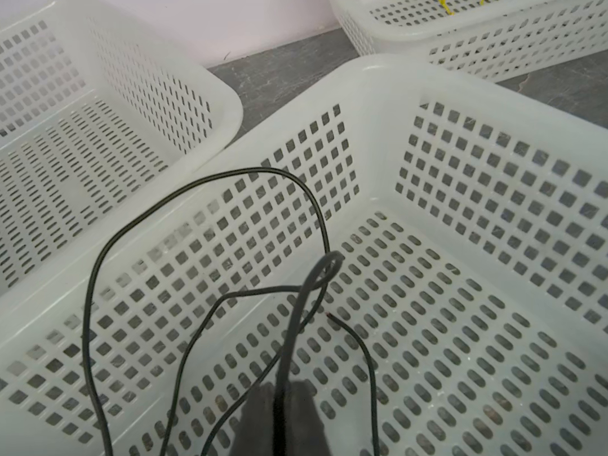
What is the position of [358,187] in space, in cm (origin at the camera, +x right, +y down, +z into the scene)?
(4.1, -3.1, 30.4)

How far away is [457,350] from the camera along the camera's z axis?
0.826ft

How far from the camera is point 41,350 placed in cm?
19.9

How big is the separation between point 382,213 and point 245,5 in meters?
0.32

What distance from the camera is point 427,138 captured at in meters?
0.26

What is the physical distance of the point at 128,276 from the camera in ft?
0.69

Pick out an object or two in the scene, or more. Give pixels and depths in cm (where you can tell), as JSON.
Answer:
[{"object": "thin black cable", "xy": [310, 290]}, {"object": "white perforated plastic basket", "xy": [367, 84], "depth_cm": 25.6}]

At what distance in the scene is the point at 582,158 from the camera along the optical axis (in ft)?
0.66

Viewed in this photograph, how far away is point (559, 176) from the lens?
0.21 meters

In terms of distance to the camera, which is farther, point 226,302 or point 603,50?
point 603,50

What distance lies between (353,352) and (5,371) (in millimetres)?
194

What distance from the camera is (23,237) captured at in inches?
13.33

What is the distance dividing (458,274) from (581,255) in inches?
2.81

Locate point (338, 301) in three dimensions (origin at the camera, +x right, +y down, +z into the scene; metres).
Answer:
(0.023, 0.047, 0.274)

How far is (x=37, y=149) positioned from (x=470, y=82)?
17.33 inches

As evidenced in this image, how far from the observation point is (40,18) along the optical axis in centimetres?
38.4

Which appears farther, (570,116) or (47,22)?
(47,22)

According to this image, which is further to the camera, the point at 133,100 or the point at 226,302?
the point at 133,100
